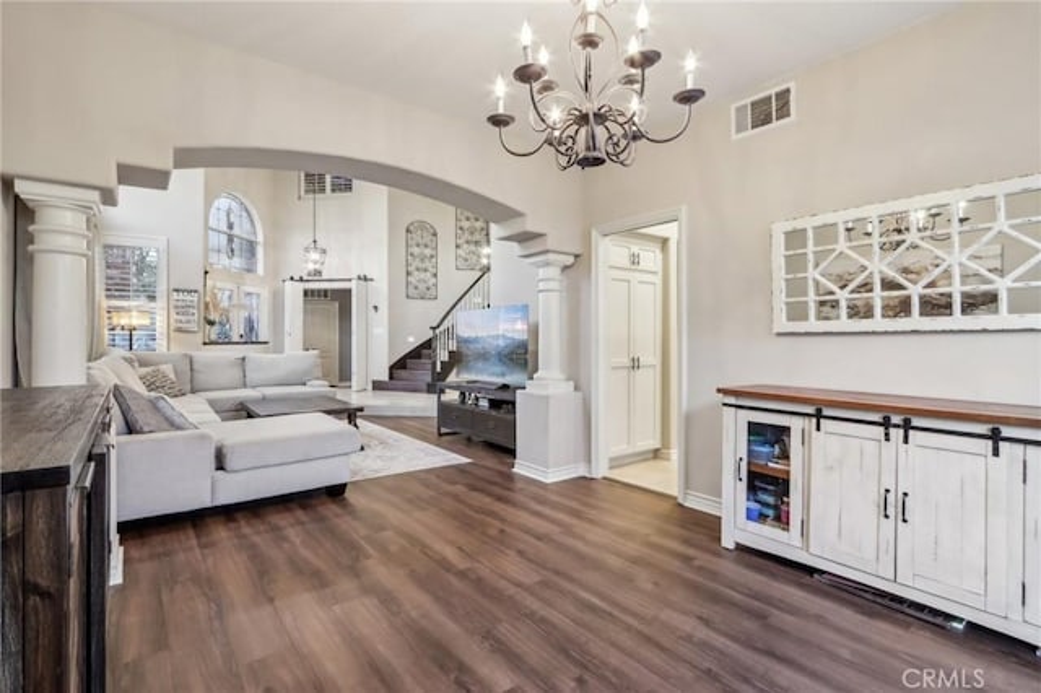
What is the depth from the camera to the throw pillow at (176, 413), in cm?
348.6
